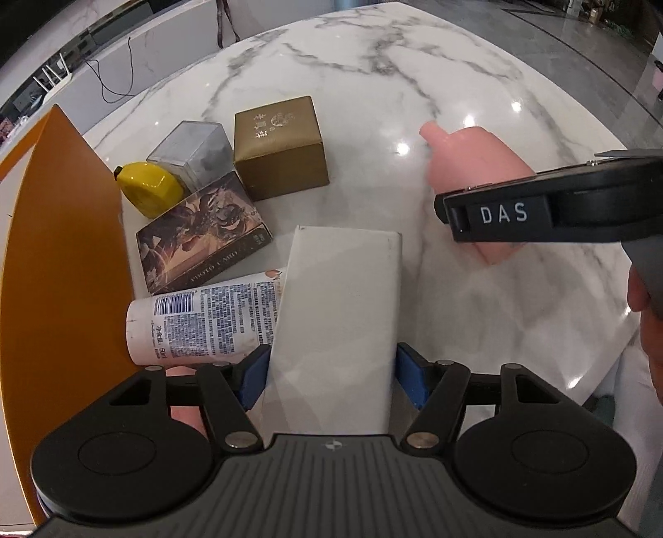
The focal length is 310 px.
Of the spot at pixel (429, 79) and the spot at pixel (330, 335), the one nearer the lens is the spot at pixel (330, 335).
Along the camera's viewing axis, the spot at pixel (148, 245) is 186 mm out.
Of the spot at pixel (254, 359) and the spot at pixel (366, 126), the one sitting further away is the spot at pixel (366, 126).
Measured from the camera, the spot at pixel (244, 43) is 353 mm away.
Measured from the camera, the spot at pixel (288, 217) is 211 mm away.
